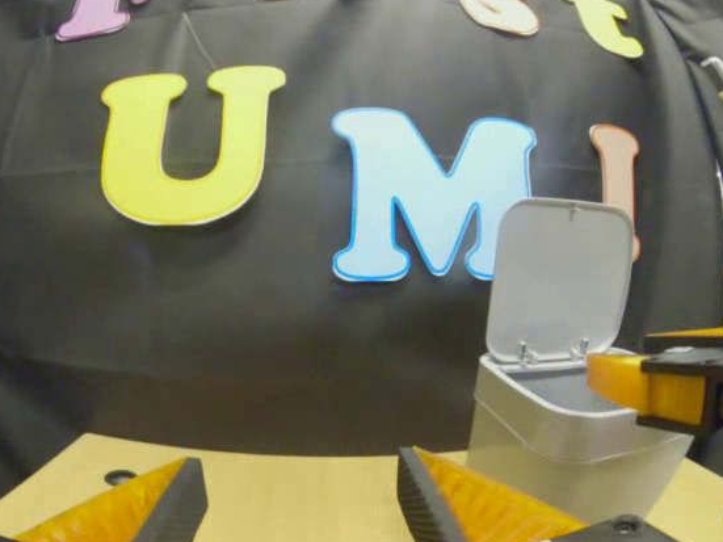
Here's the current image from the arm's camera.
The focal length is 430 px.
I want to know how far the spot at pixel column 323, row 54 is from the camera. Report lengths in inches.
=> 26.7 inches
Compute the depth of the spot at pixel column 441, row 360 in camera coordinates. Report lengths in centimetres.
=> 71.5 centimetres
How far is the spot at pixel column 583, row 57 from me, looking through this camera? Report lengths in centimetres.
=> 76.5 centimetres
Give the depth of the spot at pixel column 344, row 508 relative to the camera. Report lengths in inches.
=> 21.3 inches
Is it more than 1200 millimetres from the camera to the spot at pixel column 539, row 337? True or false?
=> false
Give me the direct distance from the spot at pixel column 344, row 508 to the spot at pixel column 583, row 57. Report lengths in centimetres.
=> 113.4 centimetres
